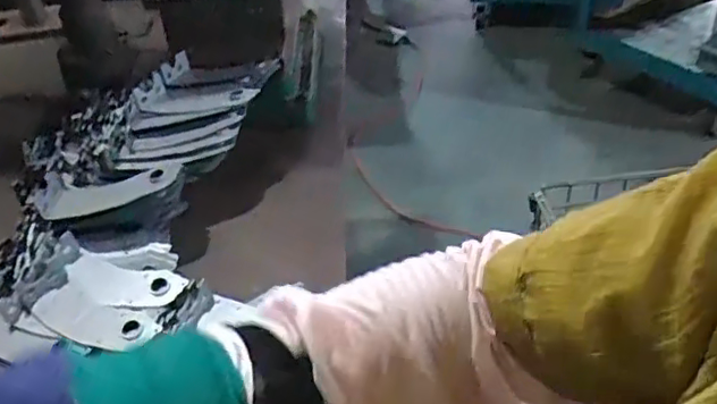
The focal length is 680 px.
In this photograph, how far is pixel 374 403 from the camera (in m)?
0.33

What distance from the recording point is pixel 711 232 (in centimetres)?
25.0

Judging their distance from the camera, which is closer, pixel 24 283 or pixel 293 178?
pixel 24 283

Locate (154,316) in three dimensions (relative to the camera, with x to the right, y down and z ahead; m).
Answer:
(-0.244, 0.136, 0.809)

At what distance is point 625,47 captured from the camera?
6.941 feet

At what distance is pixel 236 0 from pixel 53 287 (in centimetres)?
58.5

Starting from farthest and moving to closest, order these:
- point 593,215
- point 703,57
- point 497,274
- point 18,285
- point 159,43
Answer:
point 703,57, point 159,43, point 18,285, point 497,274, point 593,215

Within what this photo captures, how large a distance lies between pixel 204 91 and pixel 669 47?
6.535 ft

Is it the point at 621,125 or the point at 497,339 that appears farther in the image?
the point at 621,125

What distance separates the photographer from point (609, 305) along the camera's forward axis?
290 mm

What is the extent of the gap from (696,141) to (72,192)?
229.6cm

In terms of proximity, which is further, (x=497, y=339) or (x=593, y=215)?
(x=497, y=339)

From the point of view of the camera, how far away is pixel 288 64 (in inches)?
53.11

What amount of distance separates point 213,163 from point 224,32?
39.3 cm

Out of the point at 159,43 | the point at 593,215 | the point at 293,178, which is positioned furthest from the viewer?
the point at 159,43

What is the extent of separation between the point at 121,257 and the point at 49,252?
88 mm

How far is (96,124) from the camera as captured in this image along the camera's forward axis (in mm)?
1019

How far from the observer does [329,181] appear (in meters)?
1.20

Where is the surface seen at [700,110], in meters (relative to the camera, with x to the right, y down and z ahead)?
(1.208, -0.323, 2.388)

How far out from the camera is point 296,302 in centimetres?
31.2

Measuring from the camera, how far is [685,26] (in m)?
2.47

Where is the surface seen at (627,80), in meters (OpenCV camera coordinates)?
(0.892, -0.404, 2.238)

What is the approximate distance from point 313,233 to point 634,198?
83.9 cm
